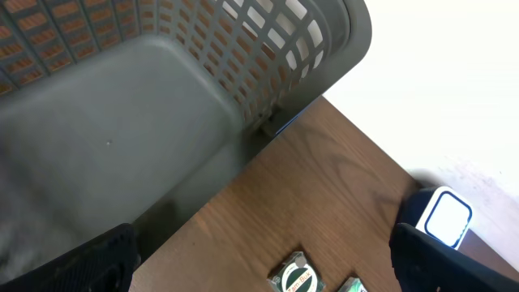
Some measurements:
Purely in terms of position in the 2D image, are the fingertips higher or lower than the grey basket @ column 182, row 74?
lower
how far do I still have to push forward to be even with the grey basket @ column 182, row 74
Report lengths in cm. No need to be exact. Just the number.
35
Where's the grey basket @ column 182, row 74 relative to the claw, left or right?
left
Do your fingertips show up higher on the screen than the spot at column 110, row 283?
yes
